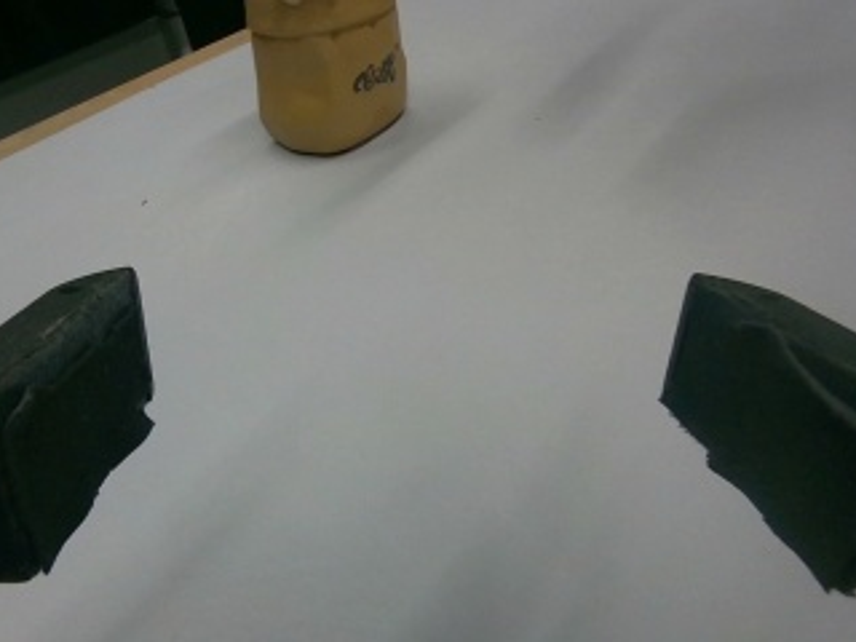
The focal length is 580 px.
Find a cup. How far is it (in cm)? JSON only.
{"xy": [325, 73], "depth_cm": 27.8}
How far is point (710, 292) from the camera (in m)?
0.085
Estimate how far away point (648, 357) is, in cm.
18.0
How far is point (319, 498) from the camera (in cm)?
16.0
